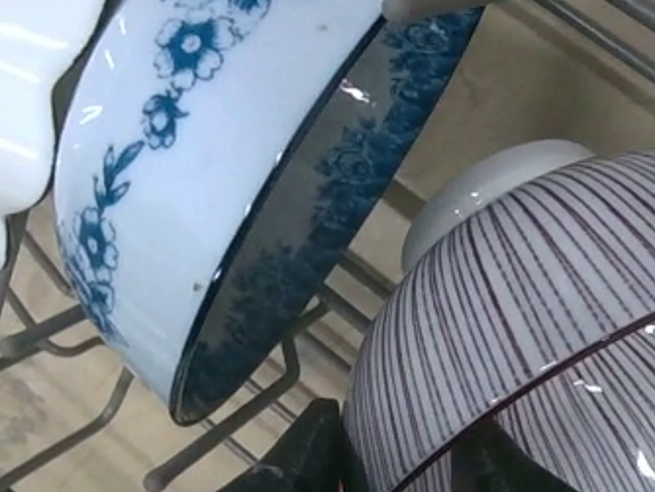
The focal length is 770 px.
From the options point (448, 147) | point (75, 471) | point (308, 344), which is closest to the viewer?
point (448, 147)

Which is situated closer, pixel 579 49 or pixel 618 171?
pixel 618 171

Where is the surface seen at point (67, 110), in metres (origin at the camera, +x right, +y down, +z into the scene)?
(-0.045, -0.023, 0.141)

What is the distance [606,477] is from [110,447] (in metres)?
0.23

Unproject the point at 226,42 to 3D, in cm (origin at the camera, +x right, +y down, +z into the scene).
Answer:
(-1.4, -2.8, 11.1)

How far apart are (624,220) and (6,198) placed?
0.11 meters

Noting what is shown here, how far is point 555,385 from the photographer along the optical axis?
181 mm

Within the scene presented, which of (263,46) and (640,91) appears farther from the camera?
(640,91)

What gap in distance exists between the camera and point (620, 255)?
100mm

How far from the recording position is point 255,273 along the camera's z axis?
20.3 cm

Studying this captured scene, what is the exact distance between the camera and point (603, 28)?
203mm

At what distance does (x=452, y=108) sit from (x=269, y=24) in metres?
0.13

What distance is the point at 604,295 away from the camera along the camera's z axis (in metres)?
0.10

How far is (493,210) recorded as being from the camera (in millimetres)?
123

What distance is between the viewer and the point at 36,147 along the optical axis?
0.465 ft

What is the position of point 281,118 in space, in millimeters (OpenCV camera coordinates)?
(-6, -17, 105)

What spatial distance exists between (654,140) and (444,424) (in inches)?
5.29

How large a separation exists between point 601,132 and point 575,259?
0.388ft

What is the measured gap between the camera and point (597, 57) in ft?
0.68

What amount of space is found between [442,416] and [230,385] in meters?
0.08

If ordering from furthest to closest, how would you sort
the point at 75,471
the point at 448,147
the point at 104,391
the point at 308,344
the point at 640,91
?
the point at 75,471 > the point at 104,391 > the point at 308,344 > the point at 448,147 > the point at 640,91

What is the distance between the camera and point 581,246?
105 mm

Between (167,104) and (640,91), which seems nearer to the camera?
(167,104)
